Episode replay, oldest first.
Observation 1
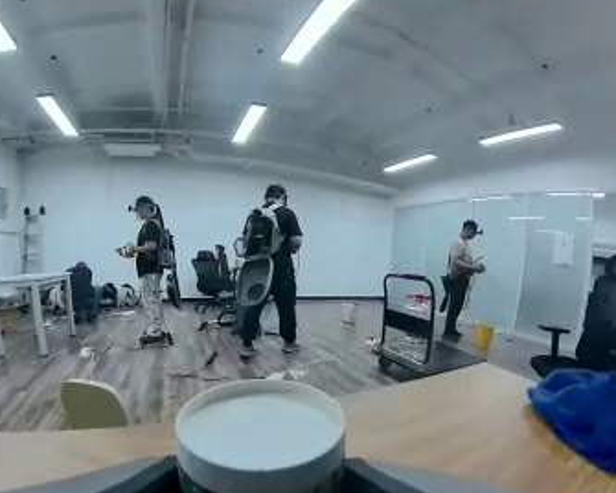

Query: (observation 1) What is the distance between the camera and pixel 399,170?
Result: It's about 708cm away.
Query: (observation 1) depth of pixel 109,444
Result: Approximately 15cm.
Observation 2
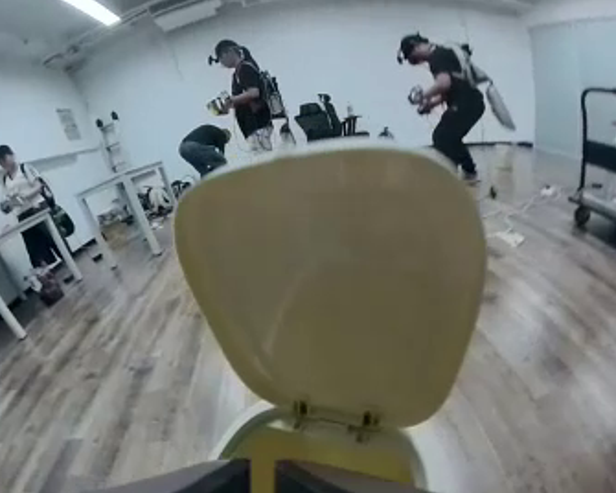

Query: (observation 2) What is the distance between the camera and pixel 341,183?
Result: I'd say 14cm.
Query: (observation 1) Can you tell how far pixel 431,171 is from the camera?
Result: 635cm.
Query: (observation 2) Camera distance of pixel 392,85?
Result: Its depth is about 481cm.
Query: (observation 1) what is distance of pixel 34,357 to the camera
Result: Its depth is about 166cm.
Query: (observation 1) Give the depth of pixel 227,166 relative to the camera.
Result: Pixel 227,166 sits about 560cm away.
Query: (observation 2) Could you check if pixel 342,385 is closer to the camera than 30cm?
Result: Yes
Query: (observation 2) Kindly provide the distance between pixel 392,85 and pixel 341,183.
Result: 565cm or so.
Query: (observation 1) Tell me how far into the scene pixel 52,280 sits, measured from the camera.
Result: 207cm or so.
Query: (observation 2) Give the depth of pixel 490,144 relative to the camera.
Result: Close to 524cm.
